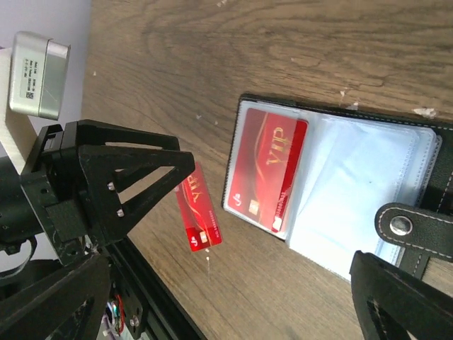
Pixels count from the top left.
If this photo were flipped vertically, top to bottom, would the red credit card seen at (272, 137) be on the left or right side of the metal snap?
left
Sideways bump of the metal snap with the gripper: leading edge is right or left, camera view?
right
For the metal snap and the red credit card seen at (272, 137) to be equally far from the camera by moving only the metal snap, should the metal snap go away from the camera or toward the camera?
away from the camera
